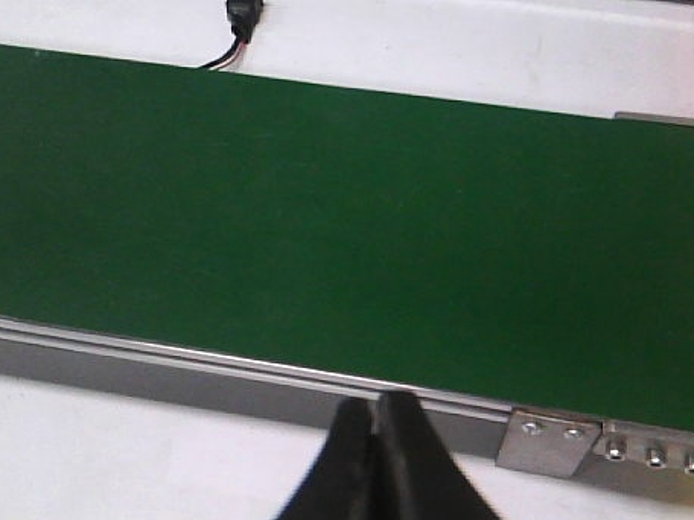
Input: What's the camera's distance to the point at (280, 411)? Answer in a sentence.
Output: In this image, the depth of the point at (280, 411) is roughly 34.4 centimeters.
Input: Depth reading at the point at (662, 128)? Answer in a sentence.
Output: The distance between the lens and the point at (662, 128) is 34.1 centimeters.
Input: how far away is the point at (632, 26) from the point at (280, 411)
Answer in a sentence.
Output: Measured in 3D, the distance from the point at (280, 411) to the point at (632, 26) is 33.1 centimeters.
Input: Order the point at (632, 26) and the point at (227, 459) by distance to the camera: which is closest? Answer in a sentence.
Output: Of the point at (632, 26) and the point at (227, 459), the one in front from the camera's view is the point at (227, 459).
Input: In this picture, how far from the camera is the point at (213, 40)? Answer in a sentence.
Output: The camera sees the point at (213, 40) at a depth of 49.7 centimeters.
